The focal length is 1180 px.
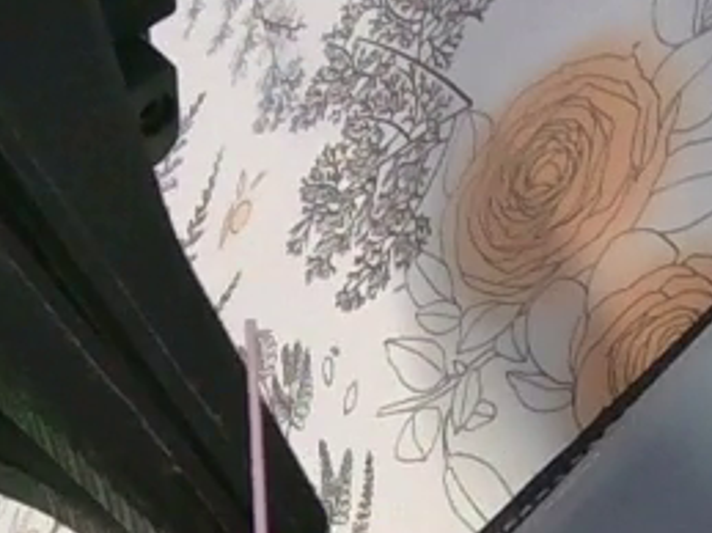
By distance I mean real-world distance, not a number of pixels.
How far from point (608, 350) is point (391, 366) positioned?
0.142ft

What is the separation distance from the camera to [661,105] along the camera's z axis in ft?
0.544

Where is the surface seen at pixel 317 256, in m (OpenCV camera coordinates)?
(-0.008, -0.001, 0.220)

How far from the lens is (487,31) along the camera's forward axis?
8.15 inches

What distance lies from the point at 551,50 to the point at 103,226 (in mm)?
95

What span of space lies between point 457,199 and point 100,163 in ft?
0.273

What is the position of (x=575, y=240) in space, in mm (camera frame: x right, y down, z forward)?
(30, -3, 167)

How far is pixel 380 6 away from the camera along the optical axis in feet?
0.794

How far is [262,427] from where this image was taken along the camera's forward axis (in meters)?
0.117

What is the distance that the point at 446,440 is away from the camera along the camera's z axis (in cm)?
16.9

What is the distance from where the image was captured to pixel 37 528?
0.269m

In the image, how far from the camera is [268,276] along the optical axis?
0.231 meters

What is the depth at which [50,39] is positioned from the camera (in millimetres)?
123

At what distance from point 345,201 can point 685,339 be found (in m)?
0.094

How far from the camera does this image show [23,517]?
27.7 cm

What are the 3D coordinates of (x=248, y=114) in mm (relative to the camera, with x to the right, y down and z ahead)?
(-25, -33, 270)

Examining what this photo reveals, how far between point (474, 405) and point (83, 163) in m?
0.072
